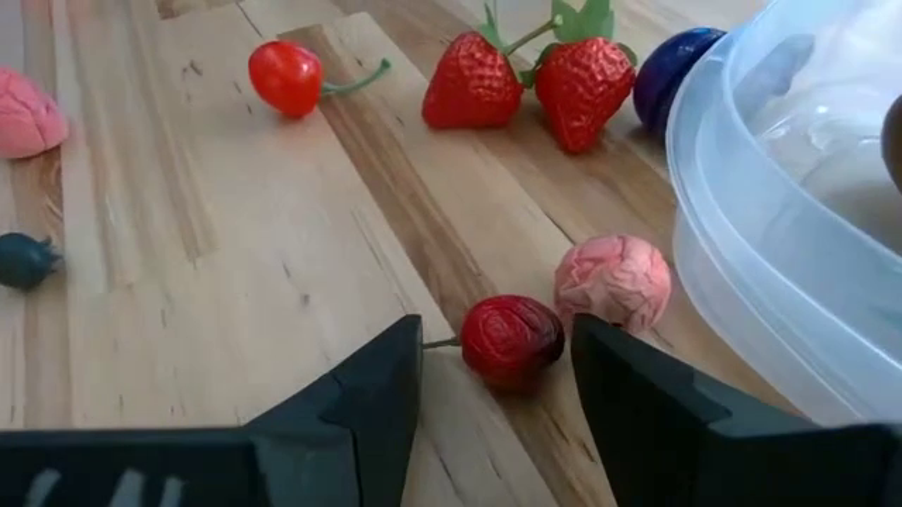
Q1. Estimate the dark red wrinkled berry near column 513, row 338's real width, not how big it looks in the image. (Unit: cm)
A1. Around 2.1cm

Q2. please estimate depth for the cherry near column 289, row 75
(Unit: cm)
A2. Around 15.8cm

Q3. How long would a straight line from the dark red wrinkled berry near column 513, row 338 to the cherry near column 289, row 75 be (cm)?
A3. Around 12.3cm

